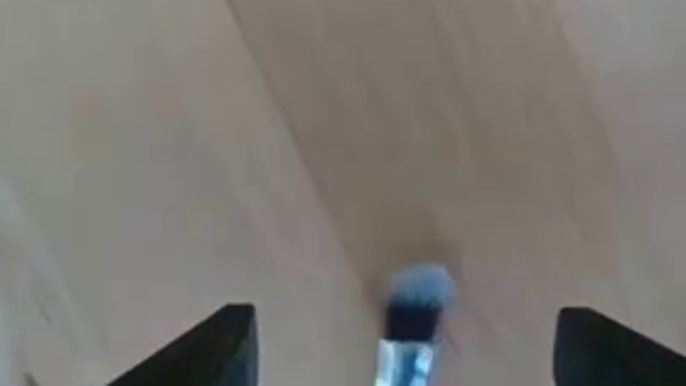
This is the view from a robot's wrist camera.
| depth to the spot at 362,311 | 5.5 inches. |
| lens-to-spot at 306,163 distance | 5.3 inches. |
| the spot at 547,148 depth value | 5.1 inches. |
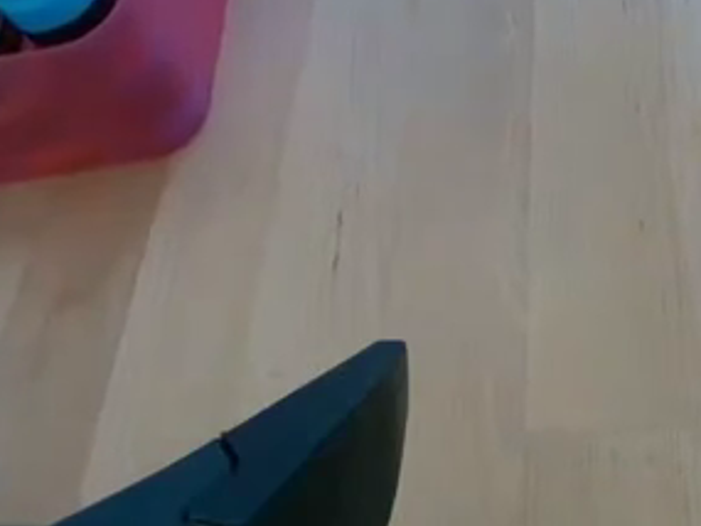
| depth to the spot at 682,138 | 9.8 inches. |
| lens-to-spot at 92,234 distance | 12.6 inches. |
| the spot at 357,288 depth value | 10.5 inches. |
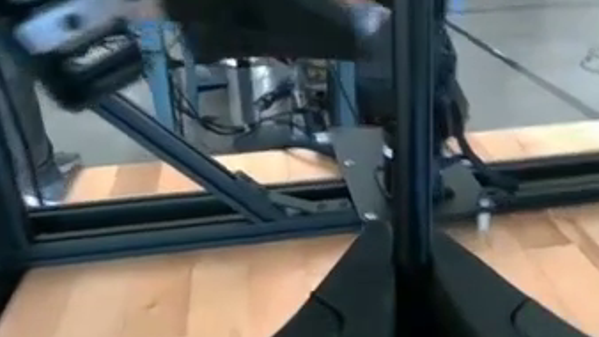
| depth to the spot at 552,114 | 108.8 inches. |
| lens-to-spot at 116,123 distance | 18.4 inches. |
| the spot at 225,78 depth value | 118.9 inches. |
